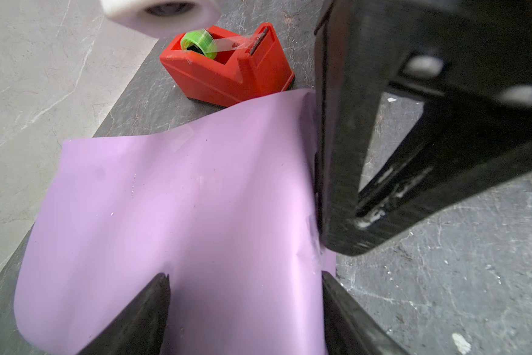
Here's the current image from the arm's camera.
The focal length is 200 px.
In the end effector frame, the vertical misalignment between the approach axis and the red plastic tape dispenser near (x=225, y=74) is 0.077 meters up.
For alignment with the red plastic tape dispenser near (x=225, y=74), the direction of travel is left.
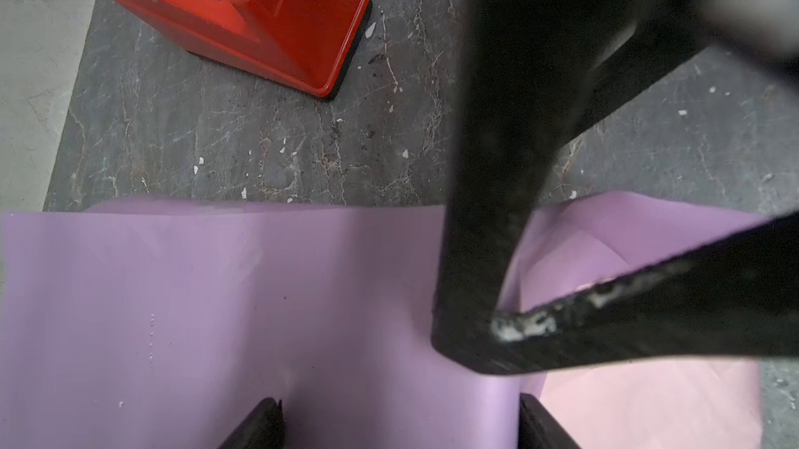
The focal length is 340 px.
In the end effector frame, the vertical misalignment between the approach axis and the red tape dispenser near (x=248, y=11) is 0.100 meters up.
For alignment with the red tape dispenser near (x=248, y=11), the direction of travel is left.
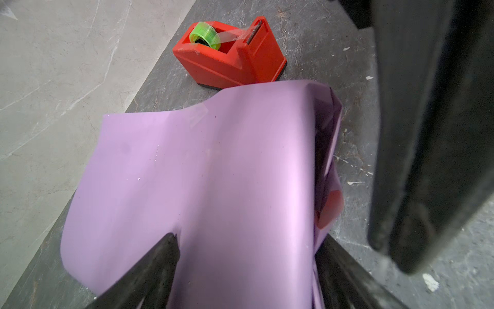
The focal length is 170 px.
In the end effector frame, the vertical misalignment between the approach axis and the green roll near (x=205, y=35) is 0.107 meters up.
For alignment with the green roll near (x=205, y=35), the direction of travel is left.
